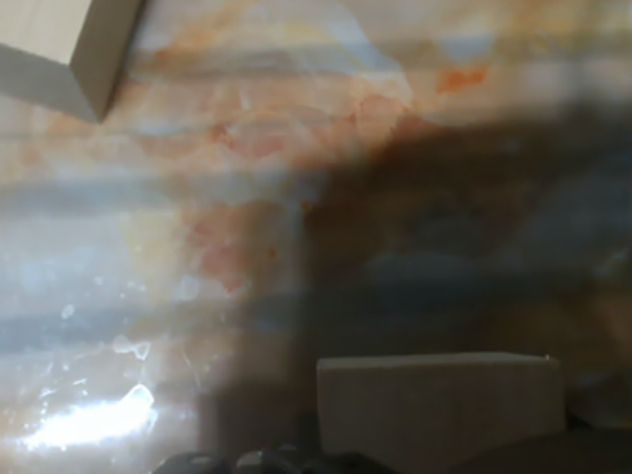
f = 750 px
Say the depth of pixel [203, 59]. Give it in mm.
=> 271 mm
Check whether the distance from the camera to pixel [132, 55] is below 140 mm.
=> No
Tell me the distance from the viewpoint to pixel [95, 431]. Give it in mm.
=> 249 mm
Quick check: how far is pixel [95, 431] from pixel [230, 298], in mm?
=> 63 mm
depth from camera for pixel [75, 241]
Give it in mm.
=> 256 mm
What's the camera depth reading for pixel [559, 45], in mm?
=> 294 mm
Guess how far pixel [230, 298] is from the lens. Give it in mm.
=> 261 mm
